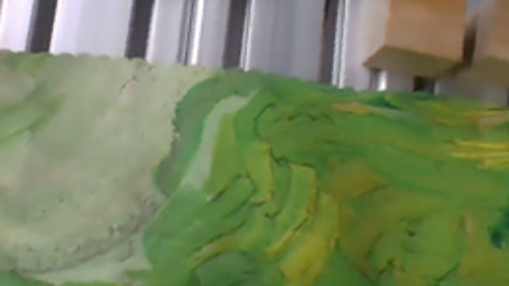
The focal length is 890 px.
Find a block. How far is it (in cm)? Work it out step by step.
Location: (415, 24)
Opposite edges: (366, 19), (464, 33)
Span in pixels = √((464 − 366)² + (33 − 19)²) = 99 px
True span ≈ 3.8 cm
Distance from the camera = focal length × true span ÷ span in pixels = 890 × 3.8 ÷ 99 = 34.2 cm
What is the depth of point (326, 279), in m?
0.345
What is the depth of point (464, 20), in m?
0.349
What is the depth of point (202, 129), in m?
0.355
